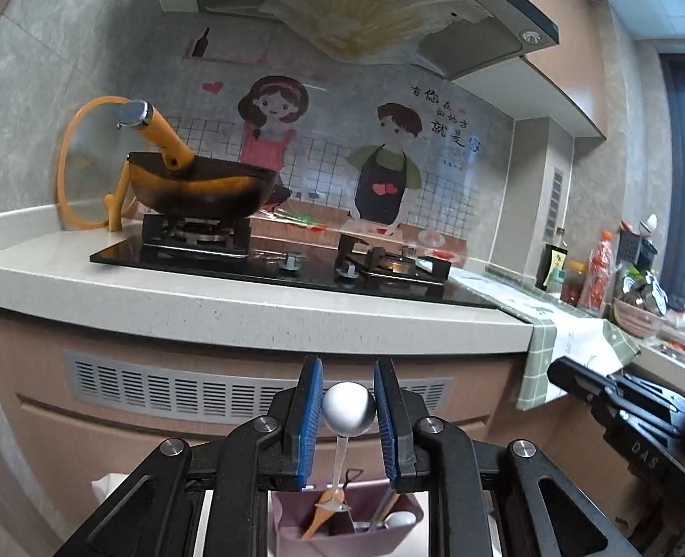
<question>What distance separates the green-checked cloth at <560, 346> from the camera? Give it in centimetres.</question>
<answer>51.5 centimetres.</answer>
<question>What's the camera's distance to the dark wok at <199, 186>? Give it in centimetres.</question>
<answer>42.5 centimetres.</answer>
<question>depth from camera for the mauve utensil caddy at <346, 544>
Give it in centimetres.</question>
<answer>27.4 centimetres.</answer>
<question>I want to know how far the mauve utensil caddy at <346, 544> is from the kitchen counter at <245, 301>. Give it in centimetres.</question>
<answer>32.3 centimetres.</answer>
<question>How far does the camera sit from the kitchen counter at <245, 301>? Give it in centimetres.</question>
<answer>31.4 centimetres.</answer>
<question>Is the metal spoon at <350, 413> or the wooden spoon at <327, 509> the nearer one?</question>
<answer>The metal spoon.</answer>
